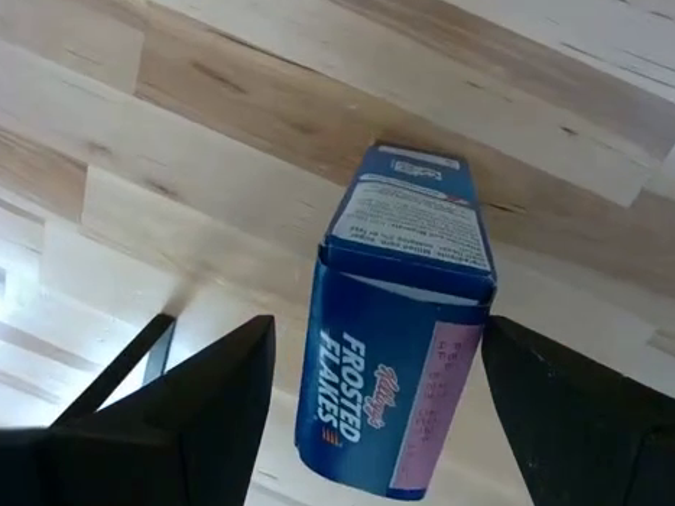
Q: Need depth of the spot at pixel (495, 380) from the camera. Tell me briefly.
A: Around 9.9 centimeters.
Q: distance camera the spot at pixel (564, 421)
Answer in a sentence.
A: That's 7.3 centimeters.
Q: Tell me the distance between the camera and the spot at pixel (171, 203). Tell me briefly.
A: Maybe 24.7 centimeters.
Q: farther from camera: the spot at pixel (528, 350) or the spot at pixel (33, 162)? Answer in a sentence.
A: The spot at pixel (33, 162), it's more distant.
